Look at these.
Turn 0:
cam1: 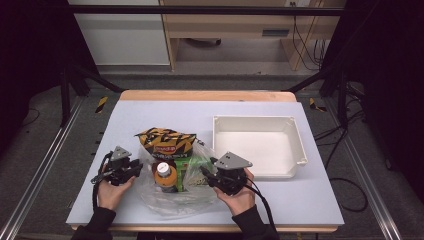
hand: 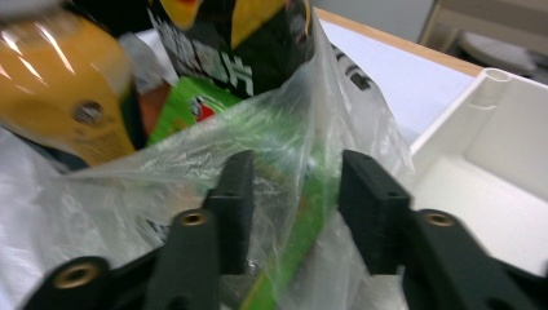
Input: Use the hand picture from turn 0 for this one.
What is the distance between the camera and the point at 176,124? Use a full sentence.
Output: Looking through the camera, the point at 176,124 is about 15.3 cm away.
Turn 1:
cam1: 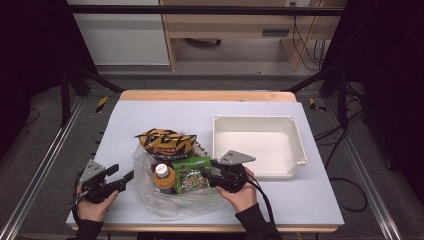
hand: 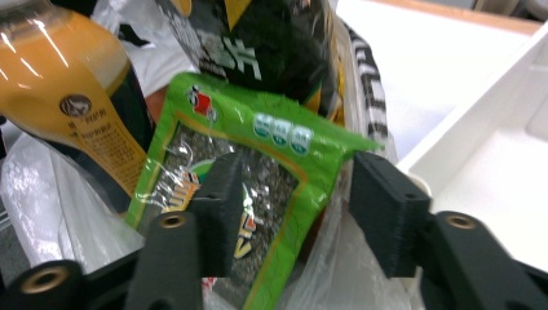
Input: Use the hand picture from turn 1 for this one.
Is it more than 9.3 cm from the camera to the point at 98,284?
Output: No
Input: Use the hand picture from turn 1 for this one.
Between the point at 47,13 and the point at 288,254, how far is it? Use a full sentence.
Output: Taking depth into account, the point at 288,254 and the point at 47,13 are 13.9 cm apart.
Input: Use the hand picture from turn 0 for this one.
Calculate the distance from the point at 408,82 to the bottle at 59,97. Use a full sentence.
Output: The direct distance between the point at 408,82 and the bottle at 59,97 works out to 36.1 cm.
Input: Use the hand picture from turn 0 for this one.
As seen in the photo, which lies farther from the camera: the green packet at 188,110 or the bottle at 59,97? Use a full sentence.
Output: Measured from the camera, the farther of the green packet at 188,110 and the bottle at 59,97 is the green packet.
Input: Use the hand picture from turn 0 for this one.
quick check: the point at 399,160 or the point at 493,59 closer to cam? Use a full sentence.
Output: Out of the point at 399,160 and the point at 493,59, closest to the camera is the point at 399,160.
